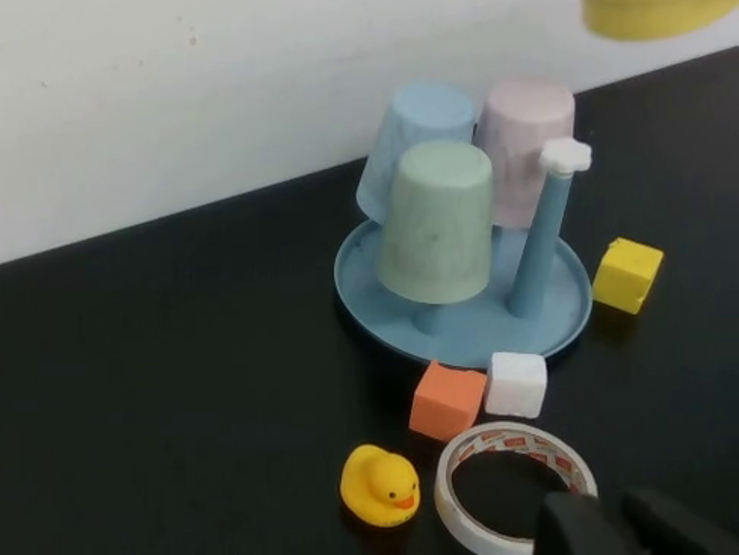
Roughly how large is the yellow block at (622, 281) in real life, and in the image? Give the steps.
True size ≈ 4.8 cm
Endpoints: (613, 306), (638, 244)
Size in pixels = √((638 - 613)² + (306 - 244)²) = 67 px
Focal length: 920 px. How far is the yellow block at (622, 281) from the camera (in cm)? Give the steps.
Depth = focal length × true size / size in pixels = 920 × 4.8 / 67 = 65.9 cm
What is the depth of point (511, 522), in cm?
52.8
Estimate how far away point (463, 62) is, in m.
0.831
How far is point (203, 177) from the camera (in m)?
0.751
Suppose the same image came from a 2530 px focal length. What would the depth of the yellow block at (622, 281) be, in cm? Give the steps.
Depth = focal length × true size / size in pixels = 2530 × 4.8 / 67 = 181.3 cm
